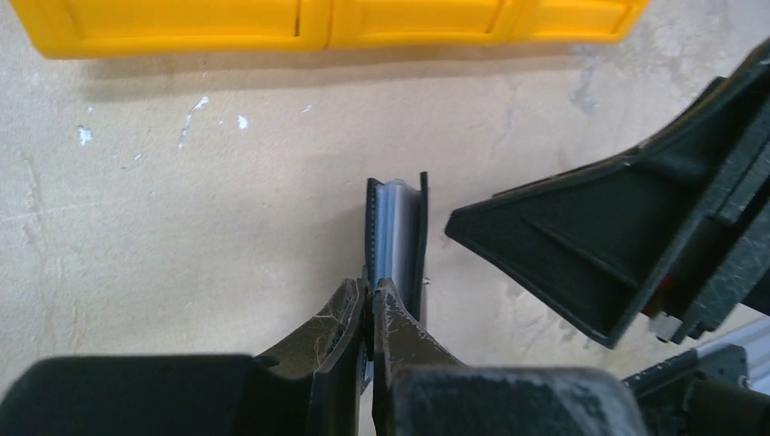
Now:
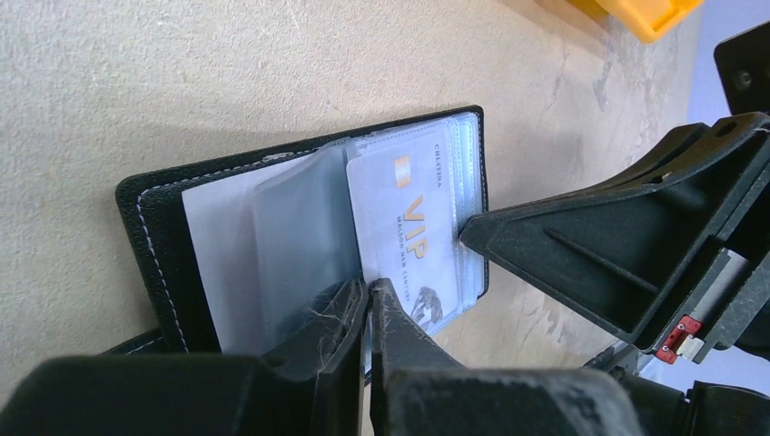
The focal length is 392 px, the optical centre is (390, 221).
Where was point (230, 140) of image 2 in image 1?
[199, 245]
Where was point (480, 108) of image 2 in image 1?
[407, 170]
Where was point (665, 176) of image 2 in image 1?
moved
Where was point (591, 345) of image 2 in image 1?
[651, 349]
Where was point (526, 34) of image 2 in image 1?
[452, 89]
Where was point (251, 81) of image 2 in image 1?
[206, 208]
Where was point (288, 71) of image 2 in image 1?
[229, 195]
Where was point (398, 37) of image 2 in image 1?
[312, 143]
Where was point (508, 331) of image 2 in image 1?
[500, 343]
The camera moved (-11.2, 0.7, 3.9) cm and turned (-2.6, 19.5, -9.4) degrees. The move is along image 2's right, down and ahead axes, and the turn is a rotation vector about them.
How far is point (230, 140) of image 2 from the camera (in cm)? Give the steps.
In image 1: (199, 245)
Lens distortion: small
Corrected for the turn = (199, 245) rotated by (2.6, -19.5, 9.4) degrees = (-8, 178)
Parallax in x = -8 - 230 = -238 px
Pixels from centre = -8 - 390 = -398 px
Depth = (focal length * move right - pixels from centre * move ahead) / parallax = (392 * (-11.2) - (-398) * 3.9) / (-238) = (-4390.4 - (-1552.2)) / (-238) = -2838.2 / (-238) = 11.9 cm
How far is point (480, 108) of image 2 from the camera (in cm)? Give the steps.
In image 1: (407, 170)
Lens distortion: small
Corrected for the turn = (407, 170) rotated by (2.6, -19.5, 9.4) degrees = (281, 142)
Parallax in x = 281 - 480 = -199 px
Pixels from centre = 281 - 390 = -109 px
Depth = (focal length * move right - pixels from centre * move ahead) / parallax = (392 * (-11.2) - (-109) * 3.9) / (-199) = (-4390.4 - (-425.1)) / (-199) = -3965.3 / (-199) = 19.9 cm
